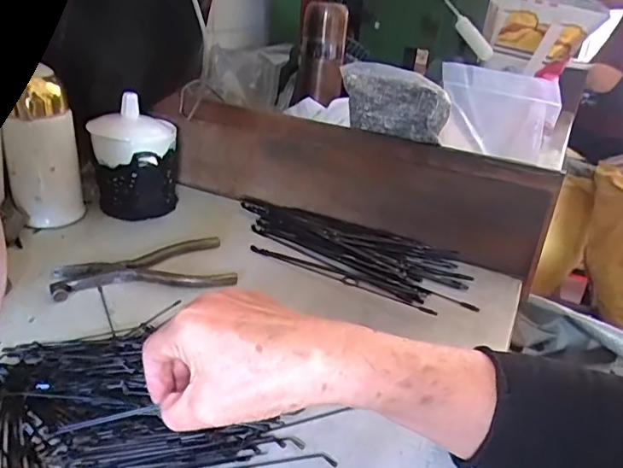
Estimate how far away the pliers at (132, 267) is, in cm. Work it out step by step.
Edge pixels: (49, 292), (238, 274)
True size parallel to the image plane ≈ 17.7 cm
Size in the image = √((238 − 49)² + (292 − 274)²) = 190 px
Focal length ≈ 520 px
Depth = focal length × true size ÷ size in the image = 520 × 17.7 ÷ 190 = 48.4 cm
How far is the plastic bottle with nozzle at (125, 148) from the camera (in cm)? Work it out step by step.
Edge pixels: (131, 91), (131, 220)
True size parallel to the image plane ≈ 14.2 cm
Size in the image = 220 − 91 = 129 px
Depth = focal length × true size ÷ size in the image = 520 × 14.2 ÷ 129 = 57.2 cm
